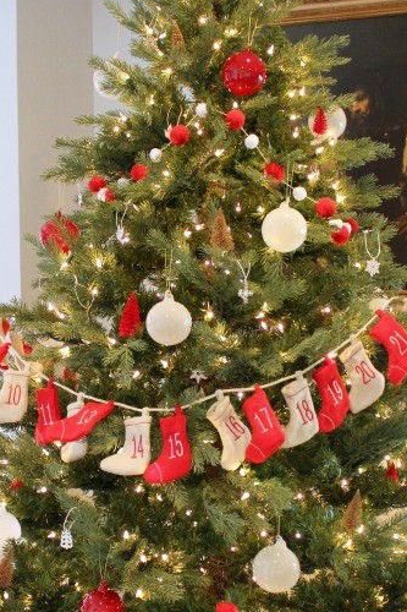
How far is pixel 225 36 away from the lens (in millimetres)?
1839

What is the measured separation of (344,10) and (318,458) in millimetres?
1482

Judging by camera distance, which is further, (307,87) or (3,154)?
(3,154)

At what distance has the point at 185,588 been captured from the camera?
1782 millimetres

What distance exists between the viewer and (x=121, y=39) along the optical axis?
305 centimetres

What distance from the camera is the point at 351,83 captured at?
2.82m

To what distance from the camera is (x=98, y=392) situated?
72.6 inches

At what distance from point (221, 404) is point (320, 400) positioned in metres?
0.23

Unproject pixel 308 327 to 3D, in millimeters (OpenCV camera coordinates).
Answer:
(199, 42, 1860)

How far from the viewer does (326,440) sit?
72.7 inches

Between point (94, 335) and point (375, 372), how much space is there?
1.67 ft

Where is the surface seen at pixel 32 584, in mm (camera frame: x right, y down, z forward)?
(-346, 561, 1918)

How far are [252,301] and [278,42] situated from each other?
0.52 m

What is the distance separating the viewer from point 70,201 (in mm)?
2969

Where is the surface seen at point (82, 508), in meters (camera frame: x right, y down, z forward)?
(-0.23, 0.38, 1.81)

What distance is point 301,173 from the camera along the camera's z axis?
1846 mm

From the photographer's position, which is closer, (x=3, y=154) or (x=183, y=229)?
(x=183, y=229)

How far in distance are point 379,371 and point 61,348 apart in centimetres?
59

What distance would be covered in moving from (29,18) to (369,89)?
0.97 metres

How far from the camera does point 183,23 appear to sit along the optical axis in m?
1.86
